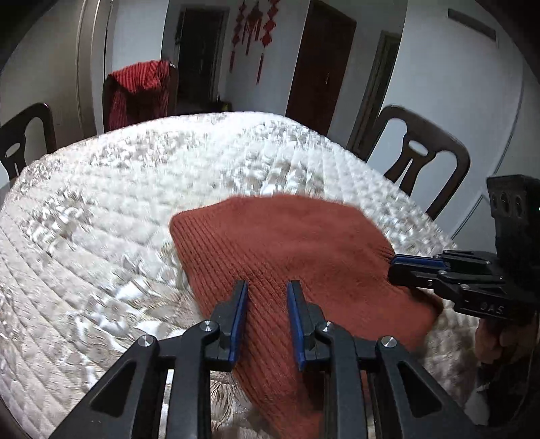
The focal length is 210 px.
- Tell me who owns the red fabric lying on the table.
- Can't tell from the photo.
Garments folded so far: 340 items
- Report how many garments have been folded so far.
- 340 items
- Is the spot at pixel (354, 160) more remote from the camera than the spot at pixel (435, 292)?
- Yep.
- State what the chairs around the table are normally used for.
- Sitting on.
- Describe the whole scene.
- A crumpled rust-red piece of fabric lies on a table covered with a pale floral cloth, with black gripper fingers reaching in from the bottom. Dark chairs stand around the table, one with a red patterned cloth over its back. Behind them are pale walls, dark doorways and red hanging decorations.
